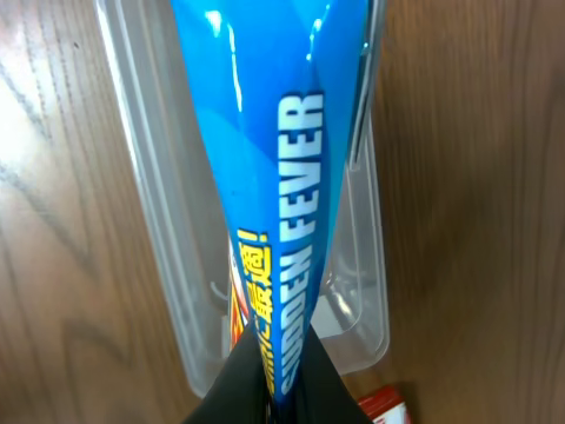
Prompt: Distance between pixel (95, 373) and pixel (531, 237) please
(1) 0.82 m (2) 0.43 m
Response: 2

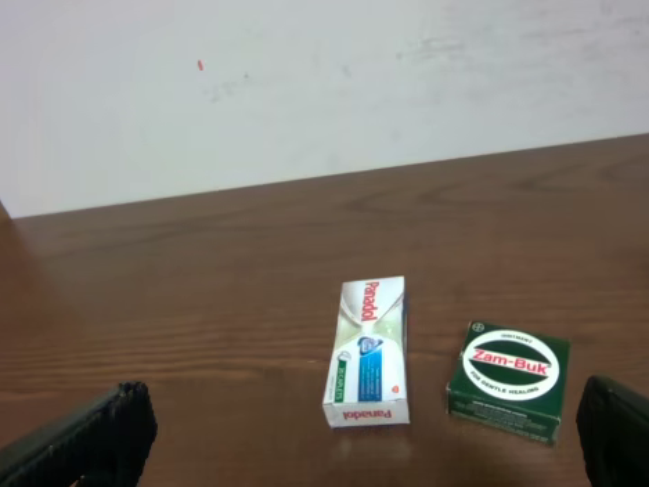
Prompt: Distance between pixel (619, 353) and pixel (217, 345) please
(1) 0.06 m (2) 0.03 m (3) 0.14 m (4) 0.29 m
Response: 4

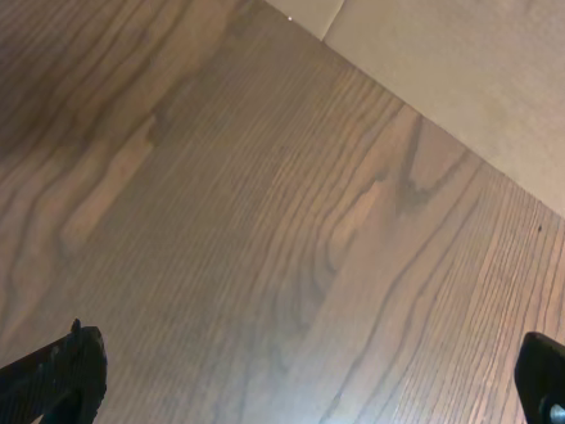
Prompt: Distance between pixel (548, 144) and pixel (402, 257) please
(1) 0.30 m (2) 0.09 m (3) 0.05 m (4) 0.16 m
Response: 4

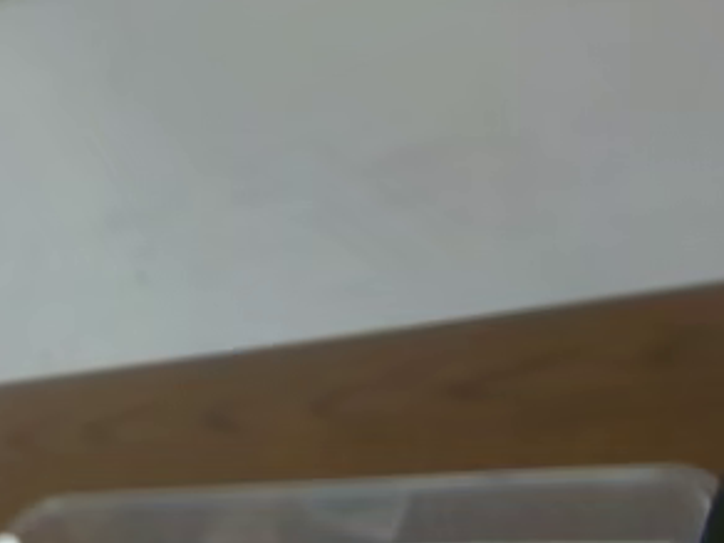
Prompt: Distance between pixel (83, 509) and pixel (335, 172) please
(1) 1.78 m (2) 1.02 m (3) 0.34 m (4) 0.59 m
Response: 3

